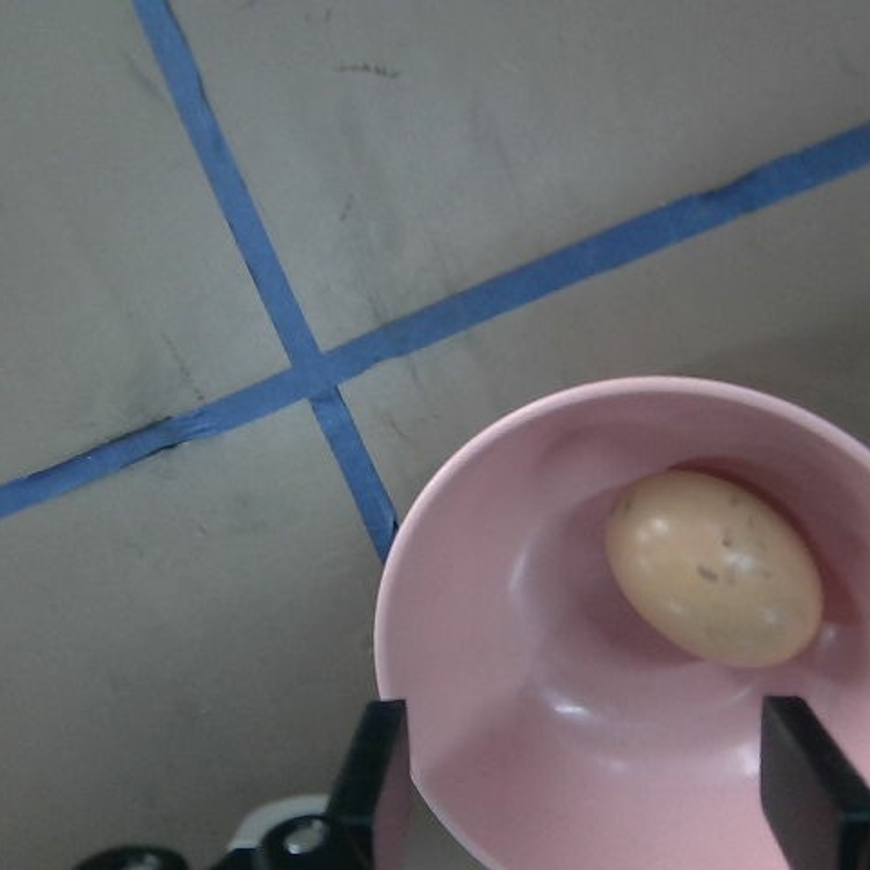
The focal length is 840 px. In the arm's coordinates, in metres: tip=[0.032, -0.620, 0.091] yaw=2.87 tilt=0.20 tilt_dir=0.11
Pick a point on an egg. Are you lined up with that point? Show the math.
Egg: at (715, 570)
Where the gripper would land: (612, 592)
Offset right in the image ≈ 0.026 m
Offset up in the image ≈ 0.017 m
Image right, in the arm's axes = (cos(yaw), sin(yaw)) = (cos(2.87), sin(2.87)) = (-0.963, 0.268)
Image up, in the arm's axes = (-sin(yaw), cos(yaw)) = (-0.268, -0.963)
Move = offset right × image right + offset up × image up = 0.026 × (-0.963, 0.268) + 0.017 × (-0.268, -0.963) = (-0.030, -0.009) m
Goal = tip + move = (0.032, -0.620) + (-0.030, -0.009) = (0.002, -0.629) m
Distance to move = √((-0.030)² + (-0.009)²) = 0.031 m
Lined up (within 0.02 m)? 0.031 ≥ 0.02, so no
